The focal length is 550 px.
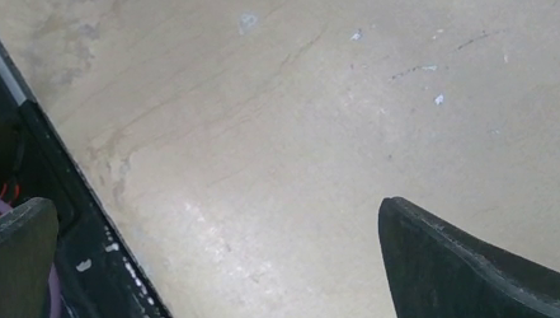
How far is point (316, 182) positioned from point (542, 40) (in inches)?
6.23

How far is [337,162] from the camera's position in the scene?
0.368 metres

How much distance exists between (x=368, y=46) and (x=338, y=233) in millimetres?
126

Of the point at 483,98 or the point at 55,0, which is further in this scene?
the point at 55,0

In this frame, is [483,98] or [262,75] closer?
[483,98]

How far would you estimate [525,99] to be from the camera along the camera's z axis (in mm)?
336

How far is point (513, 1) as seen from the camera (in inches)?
13.74

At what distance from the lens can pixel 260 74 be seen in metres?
0.400

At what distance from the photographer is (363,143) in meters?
0.364

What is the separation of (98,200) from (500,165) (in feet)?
0.957

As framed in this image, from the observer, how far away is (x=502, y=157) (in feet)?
1.096

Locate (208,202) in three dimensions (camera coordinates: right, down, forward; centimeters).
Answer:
(-5.2, 3.1, 39.4)

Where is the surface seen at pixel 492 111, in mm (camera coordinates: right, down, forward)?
(124, -28, 341)

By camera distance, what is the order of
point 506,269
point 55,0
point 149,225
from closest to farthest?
1. point 506,269
2. point 149,225
3. point 55,0

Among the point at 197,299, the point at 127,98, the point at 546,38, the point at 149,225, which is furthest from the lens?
the point at 127,98

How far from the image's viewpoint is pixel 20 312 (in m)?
0.117

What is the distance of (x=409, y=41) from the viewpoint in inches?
14.44

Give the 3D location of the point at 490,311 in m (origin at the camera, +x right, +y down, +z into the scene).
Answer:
(0.033, 0.024, 0.093)

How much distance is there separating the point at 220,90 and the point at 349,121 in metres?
0.102

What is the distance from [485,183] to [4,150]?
0.353 m

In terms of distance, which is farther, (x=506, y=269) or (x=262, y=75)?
(x=262, y=75)

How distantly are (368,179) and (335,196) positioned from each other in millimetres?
23

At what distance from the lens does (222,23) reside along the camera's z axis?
421mm
